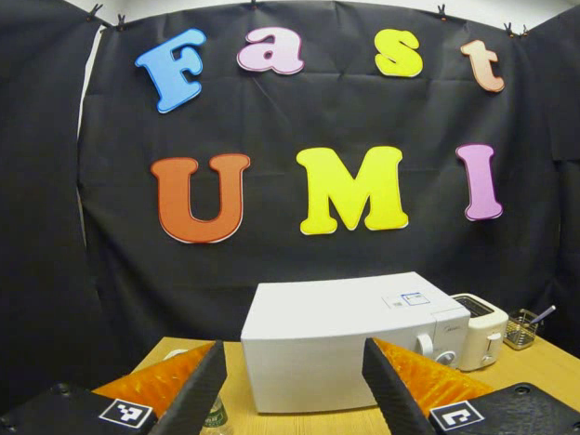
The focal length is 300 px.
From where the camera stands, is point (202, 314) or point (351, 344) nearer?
point (351, 344)

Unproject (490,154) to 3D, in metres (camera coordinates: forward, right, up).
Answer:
(0.829, 0.684, 0.244)

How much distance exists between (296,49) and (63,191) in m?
0.882

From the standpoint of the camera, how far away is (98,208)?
2.507 feet

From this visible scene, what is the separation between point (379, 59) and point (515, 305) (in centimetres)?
112.0

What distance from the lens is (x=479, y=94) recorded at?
33.04 inches

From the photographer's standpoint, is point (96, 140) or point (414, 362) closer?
point (414, 362)

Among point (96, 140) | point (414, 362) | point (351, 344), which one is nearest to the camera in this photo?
point (414, 362)

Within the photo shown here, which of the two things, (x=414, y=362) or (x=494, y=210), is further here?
(x=494, y=210)

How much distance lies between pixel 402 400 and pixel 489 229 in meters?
0.993

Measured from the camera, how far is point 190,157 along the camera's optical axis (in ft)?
2.722

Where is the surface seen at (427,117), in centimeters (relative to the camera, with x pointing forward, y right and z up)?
(84.7, 44.6, 37.3)

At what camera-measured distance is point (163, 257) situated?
0.822m

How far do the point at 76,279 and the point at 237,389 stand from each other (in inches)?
23.27

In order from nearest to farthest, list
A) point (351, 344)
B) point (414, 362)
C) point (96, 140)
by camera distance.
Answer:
point (414, 362) < point (351, 344) < point (96, 140)

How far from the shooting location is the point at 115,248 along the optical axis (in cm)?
79.3

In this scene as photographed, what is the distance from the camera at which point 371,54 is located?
0.837 m

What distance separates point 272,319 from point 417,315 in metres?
0.236

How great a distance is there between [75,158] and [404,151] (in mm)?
1026

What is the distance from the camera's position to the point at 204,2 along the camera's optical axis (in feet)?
2.642

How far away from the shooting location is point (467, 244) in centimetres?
85.1

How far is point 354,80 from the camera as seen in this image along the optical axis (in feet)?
2.757

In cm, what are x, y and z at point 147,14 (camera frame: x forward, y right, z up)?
(79.6, -57.5, 89.6)
